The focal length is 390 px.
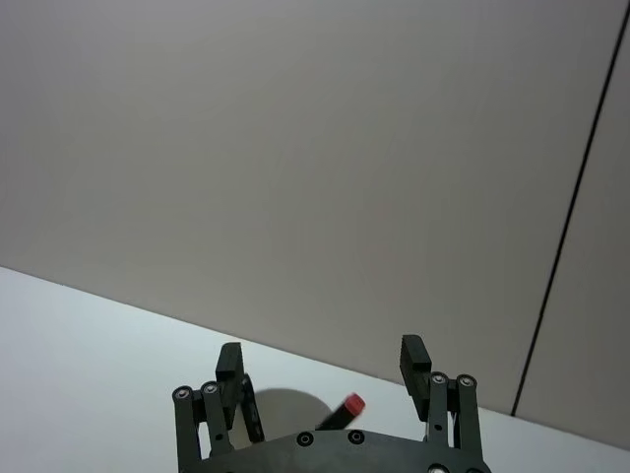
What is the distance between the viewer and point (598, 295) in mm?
393

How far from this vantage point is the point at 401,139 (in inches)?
16.69

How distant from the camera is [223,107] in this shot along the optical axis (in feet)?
1.613

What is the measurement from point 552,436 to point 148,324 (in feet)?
1.814

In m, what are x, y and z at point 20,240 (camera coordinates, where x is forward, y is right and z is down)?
(0.707, -0.539, 0.007)

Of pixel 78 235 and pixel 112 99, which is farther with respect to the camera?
pixel 78 235

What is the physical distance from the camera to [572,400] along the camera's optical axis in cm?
43.2

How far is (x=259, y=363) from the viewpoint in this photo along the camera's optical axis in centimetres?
52.2

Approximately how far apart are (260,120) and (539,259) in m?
0.355

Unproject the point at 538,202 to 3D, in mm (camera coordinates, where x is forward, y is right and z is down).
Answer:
(390, 229, -35)

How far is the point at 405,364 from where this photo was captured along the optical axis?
156 mm

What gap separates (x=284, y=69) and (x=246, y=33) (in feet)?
0.212

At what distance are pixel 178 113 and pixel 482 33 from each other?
0.375 metres

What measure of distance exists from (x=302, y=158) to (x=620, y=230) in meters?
0.338

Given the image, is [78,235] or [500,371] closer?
[500,371]

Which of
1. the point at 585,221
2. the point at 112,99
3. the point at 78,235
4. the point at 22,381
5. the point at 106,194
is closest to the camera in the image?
the point at 585,221

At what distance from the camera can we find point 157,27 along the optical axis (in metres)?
0.491

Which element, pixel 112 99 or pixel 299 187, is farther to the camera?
pixel 112 99

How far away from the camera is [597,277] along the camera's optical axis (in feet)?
1.276

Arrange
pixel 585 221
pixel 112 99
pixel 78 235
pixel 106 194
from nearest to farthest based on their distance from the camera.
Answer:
1. pixel 585 221
2. pixel 112 99
3. pixel 106 194
4. pixel 78 235

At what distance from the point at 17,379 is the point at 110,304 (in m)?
0.194

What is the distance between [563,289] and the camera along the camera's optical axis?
404mm

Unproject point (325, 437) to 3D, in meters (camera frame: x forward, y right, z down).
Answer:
(0.109, 0.003, 0.057)
